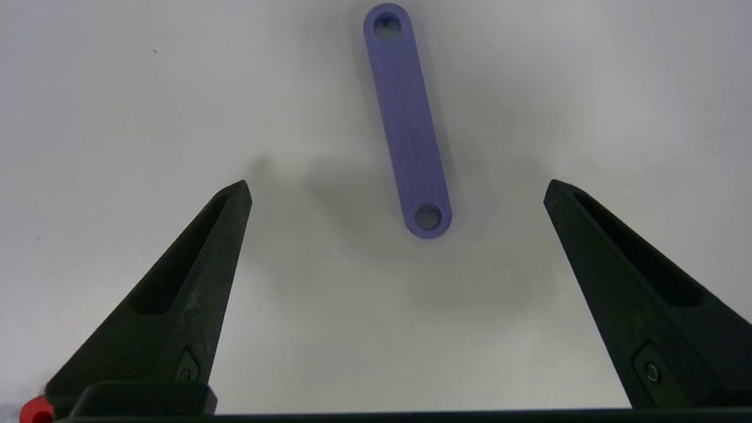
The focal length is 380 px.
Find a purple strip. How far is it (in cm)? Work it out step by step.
Pixel: (388, 25)
Opposite edges: (383, 126), (430, 116)
Size in pixels = √((430 - 383)² + (126 - 116)²) = 48 px
Real size ≈ 1.8 cm
Distance = focal length · real size / size in pixels = 380 · 1.8 / 48 = 14.2 cm
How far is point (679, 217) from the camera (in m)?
0.144
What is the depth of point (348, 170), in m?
0.150
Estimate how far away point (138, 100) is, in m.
0.153
